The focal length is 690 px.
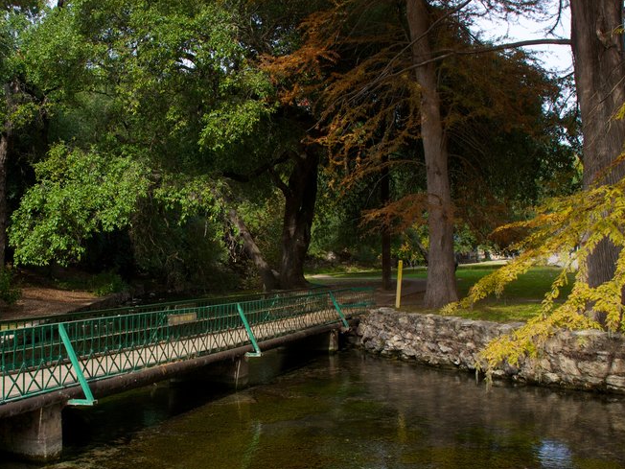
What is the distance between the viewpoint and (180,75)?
1976 centimetres

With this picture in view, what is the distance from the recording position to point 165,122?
67.5 feet

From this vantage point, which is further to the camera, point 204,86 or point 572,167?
point 572,167

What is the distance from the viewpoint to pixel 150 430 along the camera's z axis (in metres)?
11.2

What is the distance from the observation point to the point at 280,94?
1988 cm

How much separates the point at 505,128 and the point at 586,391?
27.9 ft

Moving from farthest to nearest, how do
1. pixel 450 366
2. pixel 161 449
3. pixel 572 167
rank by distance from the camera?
1. pixel 572 167
2. pixel 450 366
3. pixel 161 449

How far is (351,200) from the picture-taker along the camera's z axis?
1096 inches

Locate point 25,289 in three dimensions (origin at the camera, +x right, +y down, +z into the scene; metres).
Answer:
(-11.66, 2.23, 26.97)

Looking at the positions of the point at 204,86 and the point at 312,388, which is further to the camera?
the point at 204,86

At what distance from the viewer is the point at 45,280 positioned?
30023mm

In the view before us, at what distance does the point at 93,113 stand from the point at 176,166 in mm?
5210

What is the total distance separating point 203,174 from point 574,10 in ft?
35.5

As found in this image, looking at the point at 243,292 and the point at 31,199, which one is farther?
the point at 243,292

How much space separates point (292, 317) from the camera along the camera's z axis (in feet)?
59.6

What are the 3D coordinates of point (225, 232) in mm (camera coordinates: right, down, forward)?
(-3326, -75, 26095)

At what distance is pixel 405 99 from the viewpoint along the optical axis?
19.6 m

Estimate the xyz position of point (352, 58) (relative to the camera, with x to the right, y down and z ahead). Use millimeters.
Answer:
(1248, -5606, 22141)

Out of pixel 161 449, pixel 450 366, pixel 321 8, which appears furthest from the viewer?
pixel 321 8

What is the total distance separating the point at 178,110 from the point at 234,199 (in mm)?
3526

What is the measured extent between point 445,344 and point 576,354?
3686 millimetres

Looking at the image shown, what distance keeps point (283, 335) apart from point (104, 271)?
712 inches

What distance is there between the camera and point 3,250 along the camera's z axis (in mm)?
24179
